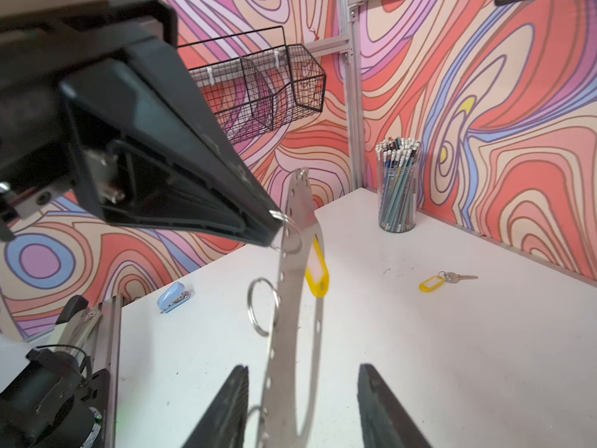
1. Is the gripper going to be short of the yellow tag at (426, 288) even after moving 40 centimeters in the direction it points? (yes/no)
No.
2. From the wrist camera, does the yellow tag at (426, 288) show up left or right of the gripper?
Right, I think.
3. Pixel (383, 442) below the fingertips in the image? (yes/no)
Yes.
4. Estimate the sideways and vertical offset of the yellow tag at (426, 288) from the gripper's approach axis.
It's 23.2 centimeters right and 21.7 centimeters down.
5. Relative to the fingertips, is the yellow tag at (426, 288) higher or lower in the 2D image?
In the 2D image, the yellow tag at (426, 288) appears higher than the fingertips.
